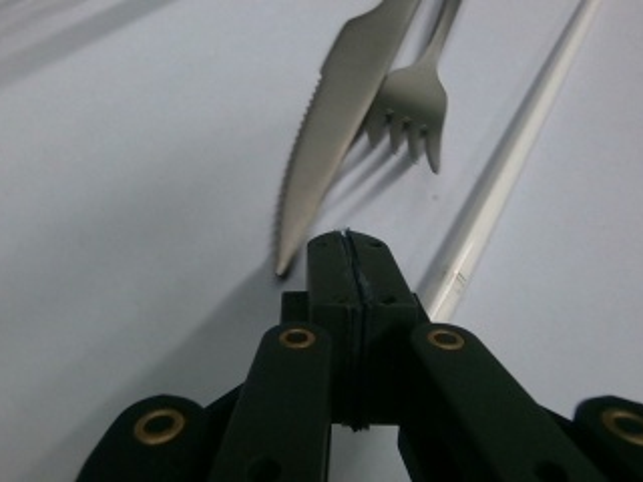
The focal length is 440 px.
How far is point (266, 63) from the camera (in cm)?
14.0
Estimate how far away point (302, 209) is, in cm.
11.5
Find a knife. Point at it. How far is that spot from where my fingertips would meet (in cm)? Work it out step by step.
Where the fingertips would meet: at (342, 270), depth ≈ 11.4 cm
Knife: at (368, 41), depth ≈ 14.6 cm
Ahead = object depth - fingertip depth = 14.6 - 11.4 = 3.2 cm
Right of the fingertips ≈ 1.2 cm
Down from the fingertips ≈ -7.5 cm
Distance = √(ahead² + right² + down²) = √(3.2² + 1.2² + (-7.5)²) = 8.2 cm
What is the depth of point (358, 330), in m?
0.076
